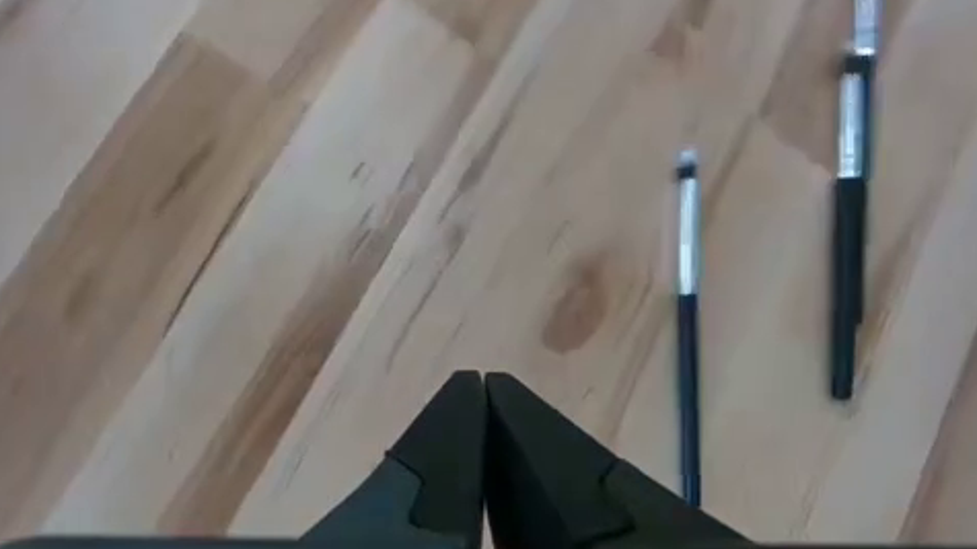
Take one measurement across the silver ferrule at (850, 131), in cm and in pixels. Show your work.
Real span ≈ 4.2 cm
Endpoints: (850, 72), (850, 177)
Span in the image = 177 - 72 = 105 px
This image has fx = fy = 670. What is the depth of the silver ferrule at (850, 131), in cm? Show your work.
Distance from the camera = focal length × real span / span in the image = 670 × 4.2 / 105 = 26.8 cm
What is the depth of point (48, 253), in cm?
18.5
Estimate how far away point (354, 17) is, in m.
0.211
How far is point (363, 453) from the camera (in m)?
0.203
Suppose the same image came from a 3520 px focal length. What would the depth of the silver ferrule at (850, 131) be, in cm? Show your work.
Distance from the camera = focal length × real span / span in the image = 3520 × 4.2 / 105 = 140.8 cm
